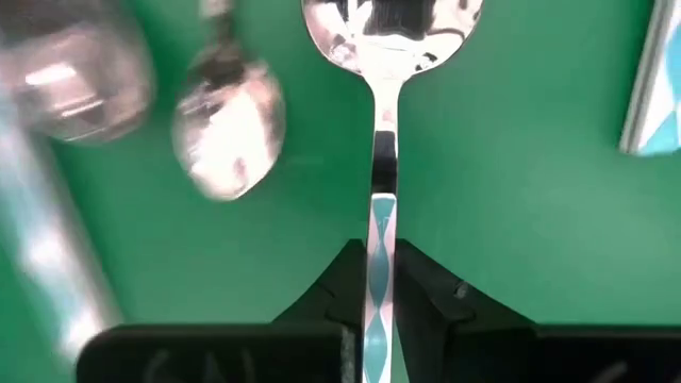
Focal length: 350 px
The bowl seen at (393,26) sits 3.9 inches from the camera.
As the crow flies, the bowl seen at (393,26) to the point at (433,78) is 1.0 inches.
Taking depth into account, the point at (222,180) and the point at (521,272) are 5.1 inches apart.
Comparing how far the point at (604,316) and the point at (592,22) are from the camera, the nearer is the point at (592,22).
